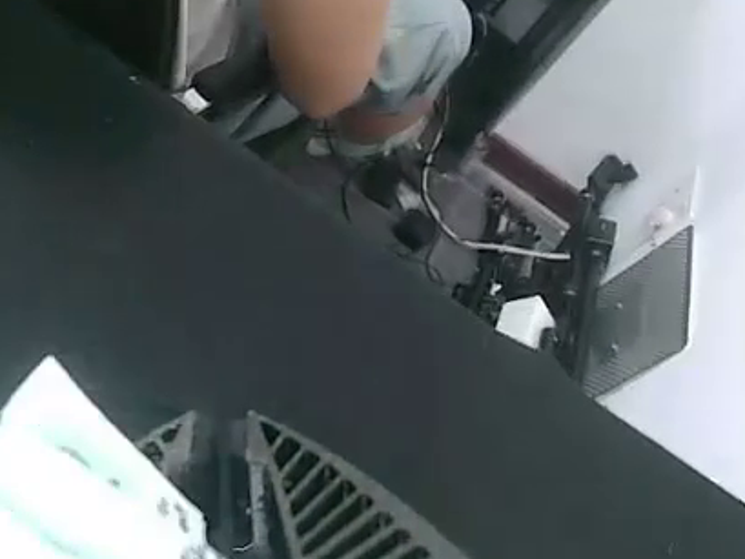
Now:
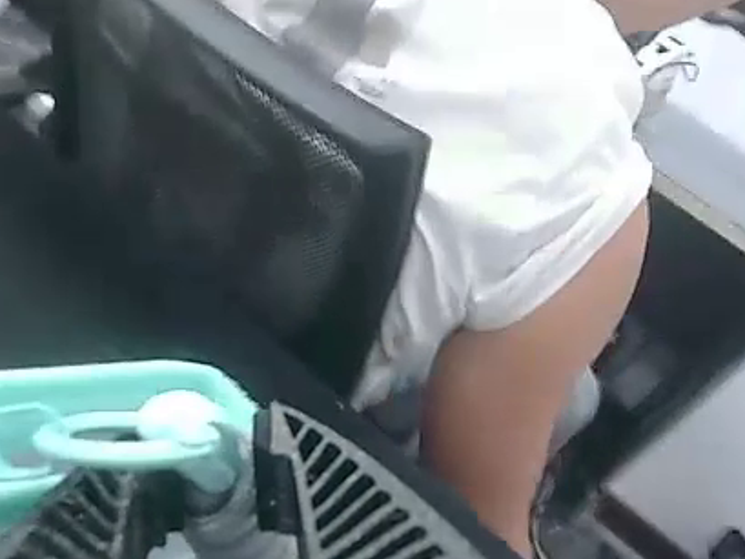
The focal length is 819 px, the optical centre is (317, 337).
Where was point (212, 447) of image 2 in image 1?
moved
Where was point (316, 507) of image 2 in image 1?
on the gripper
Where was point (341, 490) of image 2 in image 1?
on the gripper
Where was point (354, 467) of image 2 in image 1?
on the gripper
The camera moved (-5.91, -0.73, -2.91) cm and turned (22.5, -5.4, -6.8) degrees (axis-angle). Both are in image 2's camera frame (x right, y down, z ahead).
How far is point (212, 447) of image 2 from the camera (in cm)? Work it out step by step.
Match in image 1: it moved, so can't triangulate
Estimated depth ≈ 12.2 cm
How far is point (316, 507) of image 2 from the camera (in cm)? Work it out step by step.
Match in image 1: it moves with the camera, so can't triangulate
Estimated depth ≈ 11.1 cm
